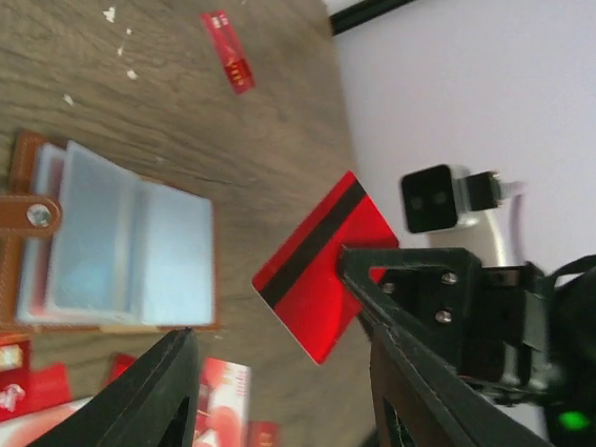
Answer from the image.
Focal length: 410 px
<question>compared to the red VIP card at pixel <219, 27>, is the card holder at pixel <123, 240> closer to or farther from the camera?</question>
<answer>closer</answer>
<question>If the red VIP card at pixel <219, 27> were slid to the card holder at pixel <123, 240>, which way would it move in the image, down or up?</question>
<answer>down</answer>
<question>Quick check: is the end effector to the left of the red VIP card at pixel <219, 27>? Write 1 for yes and 0 for no.</question>
<answer>0</answer>
<question>Looking at the image, are the gripper's fingertips to the left or to the right of the card holder at pixel <123, 240>?</question>
<answer>right</answer>
